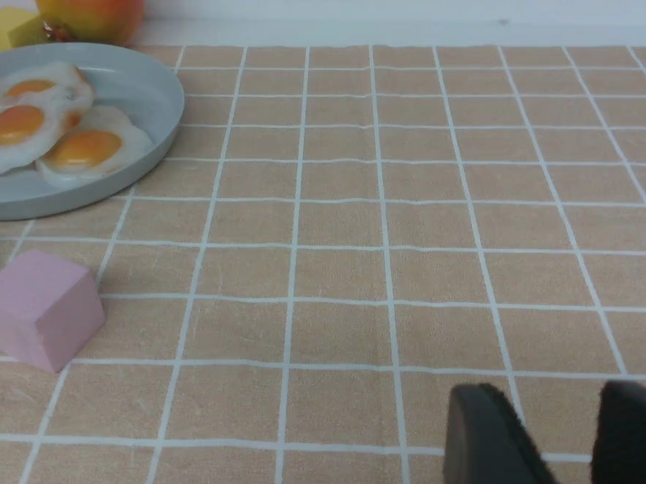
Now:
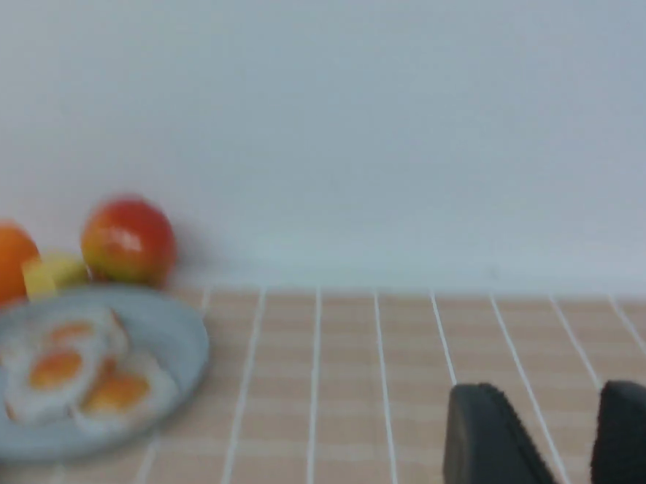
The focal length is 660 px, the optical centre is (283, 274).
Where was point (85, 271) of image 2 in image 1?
[43, 25]
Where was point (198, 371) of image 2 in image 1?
[174, 125]
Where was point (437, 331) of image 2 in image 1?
[437, 84]
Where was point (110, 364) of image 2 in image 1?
[75, 119]
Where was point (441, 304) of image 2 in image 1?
[444, 55]
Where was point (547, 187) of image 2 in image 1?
out of view
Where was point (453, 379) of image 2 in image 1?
[453, 135]
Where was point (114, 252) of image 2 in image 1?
[75, 3]
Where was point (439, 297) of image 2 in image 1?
[441, 50]
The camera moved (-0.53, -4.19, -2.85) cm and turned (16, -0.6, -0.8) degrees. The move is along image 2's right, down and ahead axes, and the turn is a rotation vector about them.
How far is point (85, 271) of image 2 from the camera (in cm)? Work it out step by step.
Match in image 1: (43, 25)
Lens distortion: small
Without the rotation = (43, 25) rotated by (-16, 0.6, 0.8) degrees = (67, 218)
Disparity in y = 218 − 271 = -53 px
Pixels from centre = 218 − 274 = -56 px
Depth = (focal length × move down − pixels from centre × move ahead) / disparity = (660 × (-4.19) − (-56) × (-2.85)) / (-53) = (-2765.4 − 159.6) / (-53) = -2925 / (-53) = 55.2 cm
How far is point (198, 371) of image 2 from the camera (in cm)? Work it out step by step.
Match in image 1: (174, 125)
Lens distortion: small
Without the rotation = (174, 125) rotated by (-16, 0.6, 0.8) degrees = (184, 310)
Disparity in y = 310 − 371 = -61 px
Pixels from centre = 310 − 274 = 36 px
Depth = (focal length × move down − pixels from centre × move ahead) / disparity = (660 × (-4.19) − 36 × (-2.85)) / (-61) = (-2765.4 − (-102.6)) / (-61) = -2662.8 / (-61) = 43.7 cm
